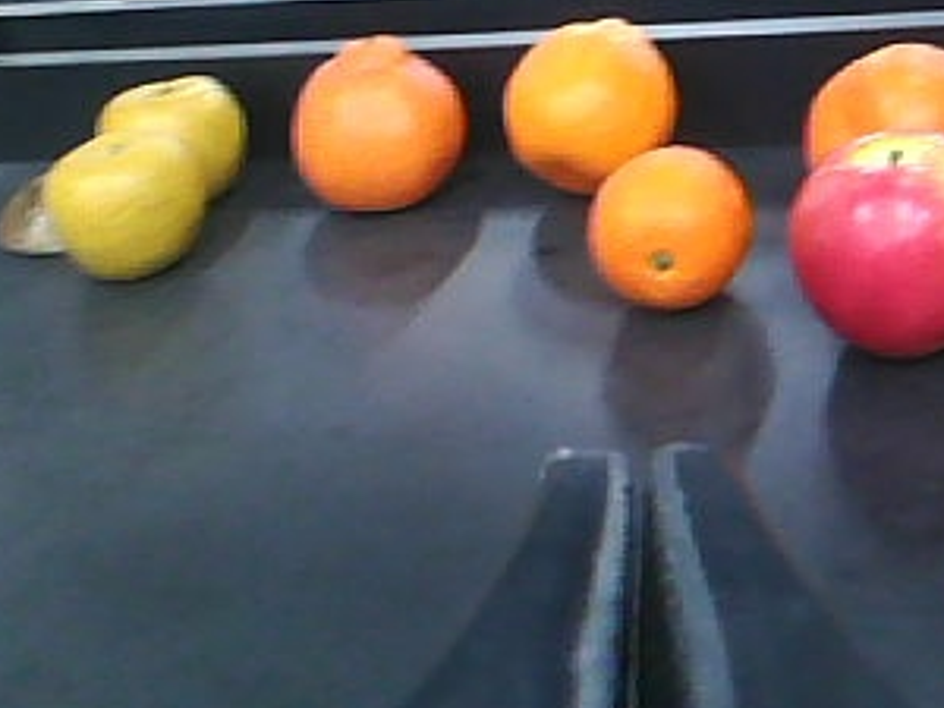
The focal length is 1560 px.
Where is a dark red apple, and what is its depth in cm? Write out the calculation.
Pixel: (901, 224)
Endpoints: (906, 133), (906, 357)
Span in the image = 357 − 133 = 224 px
Real span ≈ 9.4 cm
Depth = focal length × real span / span in the image = 1560 × 9.4 / 224 = 65.5 cm
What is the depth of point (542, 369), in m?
0.698
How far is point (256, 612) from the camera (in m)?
0.566
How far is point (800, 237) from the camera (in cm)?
65.5
